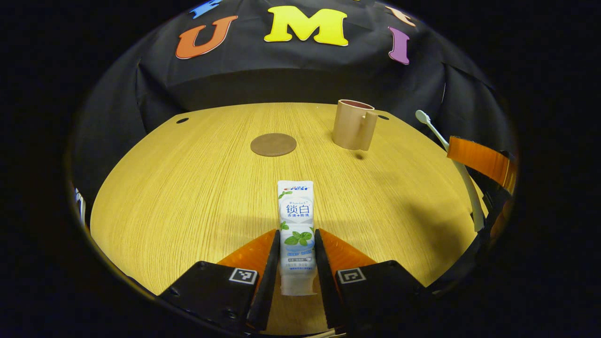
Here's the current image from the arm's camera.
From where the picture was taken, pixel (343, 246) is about 10.6 cm away.
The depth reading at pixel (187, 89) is 39.2 cm.
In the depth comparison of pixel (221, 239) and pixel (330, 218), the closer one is pixel (221, 239).
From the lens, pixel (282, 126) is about 36.6 cm away.
